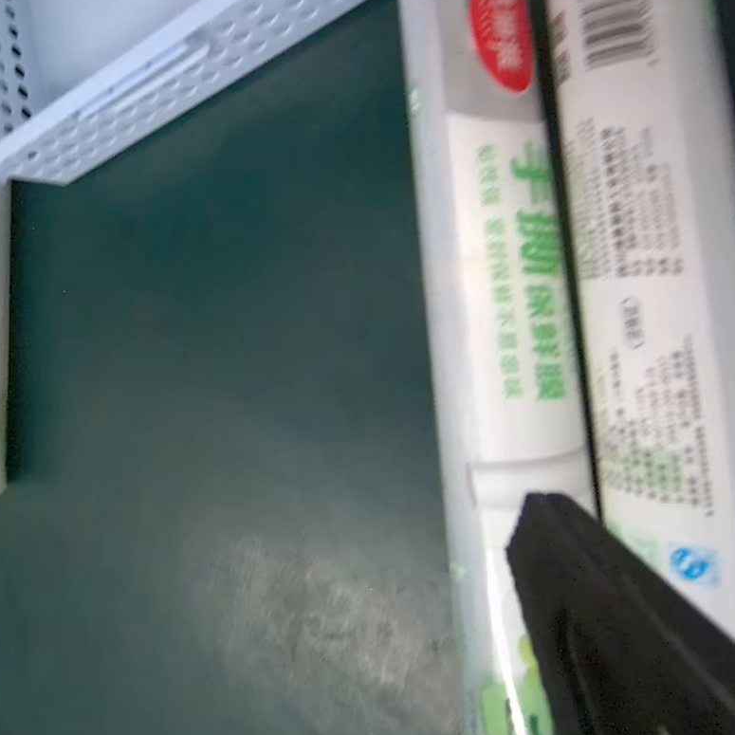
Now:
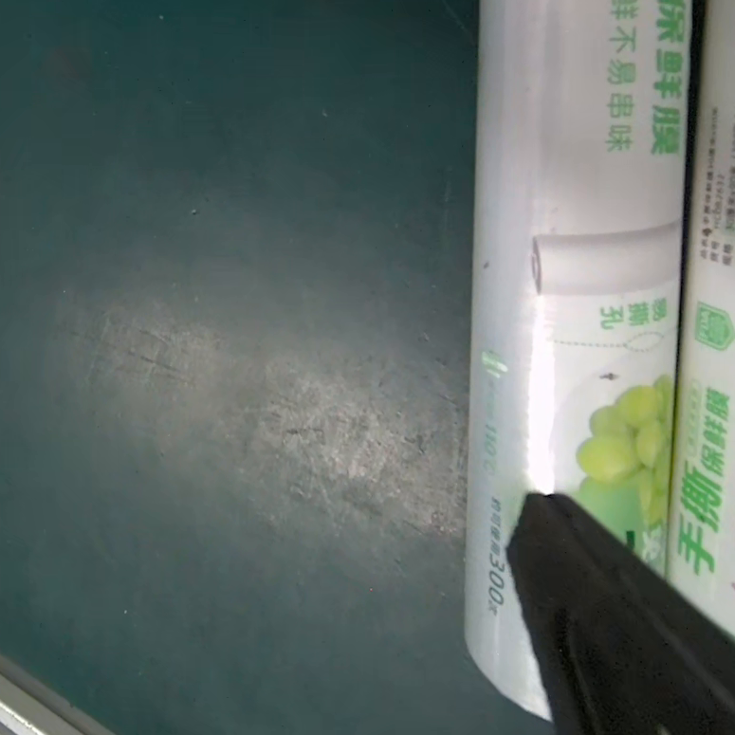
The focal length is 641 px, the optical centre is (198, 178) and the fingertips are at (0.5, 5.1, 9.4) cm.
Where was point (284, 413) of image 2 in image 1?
[323, 619]
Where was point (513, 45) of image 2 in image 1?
[440, 317]
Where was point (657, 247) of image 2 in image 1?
[561, 471]
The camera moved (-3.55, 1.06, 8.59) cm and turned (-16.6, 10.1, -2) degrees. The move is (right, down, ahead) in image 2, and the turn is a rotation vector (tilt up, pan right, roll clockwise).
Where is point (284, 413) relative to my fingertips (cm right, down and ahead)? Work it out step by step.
Same point in image 1: (323, 619)
Lens distortion: small
Corrected for the turn = (323, 619) rotated by (16.6, -10.1, 2) degrees = (189, 382)
Shift in x = 189 − 284 = -95 px
Pixels from centre = 189 − 198 = -9 px
Depth = (focal length × move right − pixels from centre × move ahead) ÷ shift = (641 × (-3.55) − (-9) × 8.59) ÷ (-95) = (-2275.55 − (-77.31)) ÷ (-95) = -2198.24 ÷ (-95) = 23.1 cm
Right of the camera ≈ 3.1 cm
Down from the camera ≈ 8.0 cm
Offset = (right, down, depth) − fingertips = (3.1, 8.0, 23.1) − (0.5, 5.1, 9.4) = (2.6, 2.9, 13.7) cm
Would closing now pinch that exact spot? no
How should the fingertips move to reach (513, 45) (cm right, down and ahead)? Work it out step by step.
Same point in image 1: (440, 317)
Lens distortion: small
Corrected for the turn = (440, 317) rotated by (16.6, -10.1, 2) degrees = (312, 132)
Shift in x = 312 − 513 = -201 px
Pixels from centre = 312 − 198 = 114 px
Depth = (focal length × move right − pixels from centre × move ahead) ÷ shift = (641 × (-3.55) − 114 × 8.59) ÷ (-201) = (-2275.55 − 979.26) ÷ (-201) = -3254.81 ÷ (-201) = 16.2 cm
Right of the camera ≈ 7.9 cm
Down from the camera ≈ -3.1 cm
Offset = (right, down, depth) − fingertips = (7.9, -3.1, 16.2) − (0.5, 5.1, 9.4) = (7.4, -8.2, 6.8) cm
Would closing now pinch that exact spot? no
